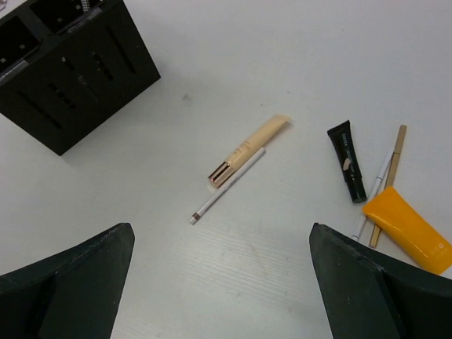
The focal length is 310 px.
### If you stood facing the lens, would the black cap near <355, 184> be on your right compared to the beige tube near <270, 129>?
no

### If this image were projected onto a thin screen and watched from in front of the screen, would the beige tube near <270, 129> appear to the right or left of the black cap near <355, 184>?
left

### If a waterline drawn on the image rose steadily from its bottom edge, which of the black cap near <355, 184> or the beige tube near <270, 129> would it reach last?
the beige tube

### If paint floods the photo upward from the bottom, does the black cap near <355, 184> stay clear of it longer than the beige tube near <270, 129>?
no

